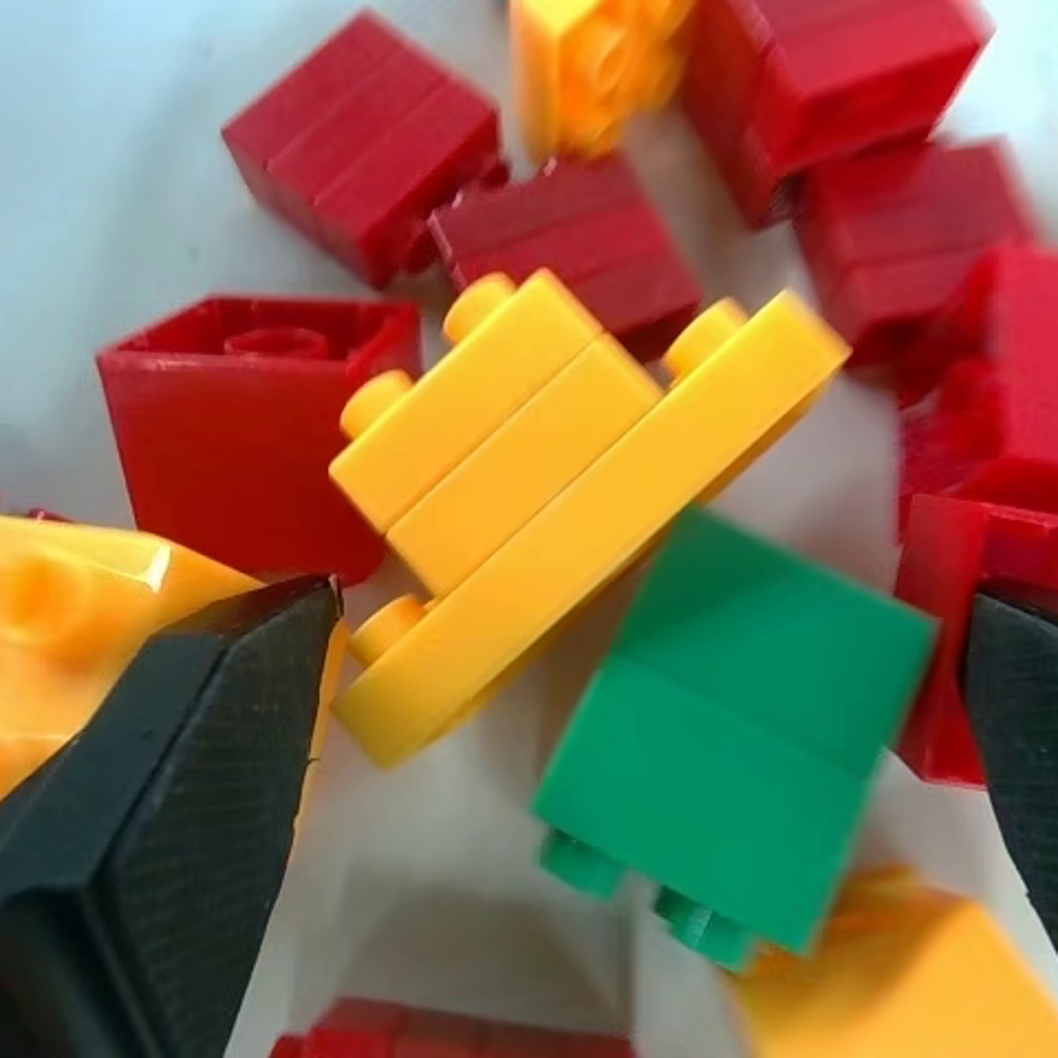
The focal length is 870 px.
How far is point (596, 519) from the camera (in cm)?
9.4
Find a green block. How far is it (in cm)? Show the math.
Pixel: (732, 730)
Edges: (663, 887), (814, 565)
Size in the image = √((814 - 663)² + (887 - 565)²) = 356 px
Physical size ≈ 3.8 cm
Depth = focal length · physical size / size in the image = 870 · 3.8 / 356 = 9.3 cm
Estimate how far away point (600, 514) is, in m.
0.094
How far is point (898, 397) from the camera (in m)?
0.131
